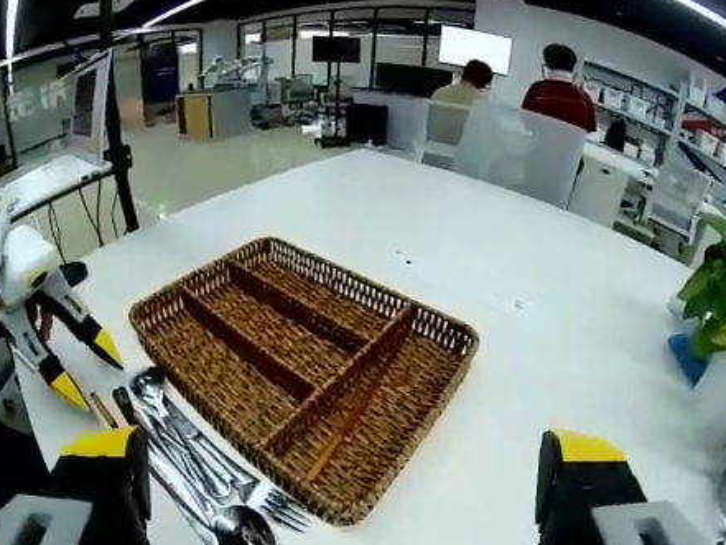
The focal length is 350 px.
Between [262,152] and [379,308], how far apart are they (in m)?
4.055

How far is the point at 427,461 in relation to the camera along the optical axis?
292 millimetres

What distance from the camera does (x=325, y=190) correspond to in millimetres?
841

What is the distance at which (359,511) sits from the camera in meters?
0.219

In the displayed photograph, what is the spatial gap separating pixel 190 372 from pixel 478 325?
37.7 centimetres

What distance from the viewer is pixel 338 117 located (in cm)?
464.3

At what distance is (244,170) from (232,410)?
3.504 m

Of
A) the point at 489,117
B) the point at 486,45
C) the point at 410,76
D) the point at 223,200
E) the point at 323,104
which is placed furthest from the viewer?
the point at 323,104

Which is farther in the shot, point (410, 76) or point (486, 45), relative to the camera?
point (410, 76)

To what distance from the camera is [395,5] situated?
15.643 feet

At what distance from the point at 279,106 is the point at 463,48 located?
12.484 feet

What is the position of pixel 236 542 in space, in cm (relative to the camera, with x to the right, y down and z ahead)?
(-9.3, 20.7, 19.2)

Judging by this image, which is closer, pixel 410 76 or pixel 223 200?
pixel 223 200

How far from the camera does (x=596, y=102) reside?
349.4 cm

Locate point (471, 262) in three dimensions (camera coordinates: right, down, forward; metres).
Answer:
(0.194, -0.018, 0.599)

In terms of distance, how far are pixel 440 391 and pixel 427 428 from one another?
8.9cm

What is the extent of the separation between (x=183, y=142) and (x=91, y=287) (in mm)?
5109

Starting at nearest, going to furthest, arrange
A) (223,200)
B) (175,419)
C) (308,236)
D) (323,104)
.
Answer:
(175,419)
(308,236)
(223,200)
(323,104)

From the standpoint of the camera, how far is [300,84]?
5.284 m

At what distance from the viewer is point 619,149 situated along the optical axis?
3.524m

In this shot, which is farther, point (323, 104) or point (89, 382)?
point (323, 104)

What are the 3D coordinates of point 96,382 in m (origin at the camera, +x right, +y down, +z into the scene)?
(-0.320, 0.133, 0.312)

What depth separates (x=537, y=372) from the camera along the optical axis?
15.43 inches
